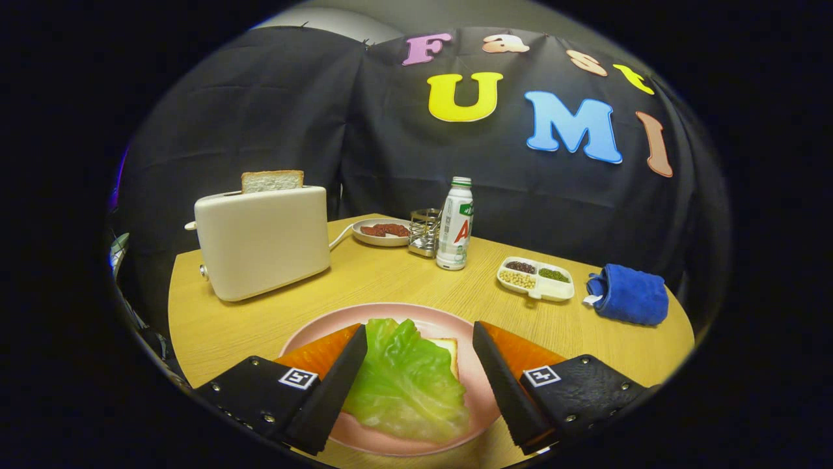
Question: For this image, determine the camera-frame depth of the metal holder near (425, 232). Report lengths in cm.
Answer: 47.6

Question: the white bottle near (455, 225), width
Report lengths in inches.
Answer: 2.4

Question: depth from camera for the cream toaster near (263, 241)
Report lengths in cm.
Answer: 24.4

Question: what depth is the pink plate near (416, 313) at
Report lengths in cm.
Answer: 23.9

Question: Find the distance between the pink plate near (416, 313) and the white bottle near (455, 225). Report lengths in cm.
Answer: 21.9

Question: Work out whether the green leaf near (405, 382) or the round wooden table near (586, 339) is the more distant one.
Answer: round wooden table

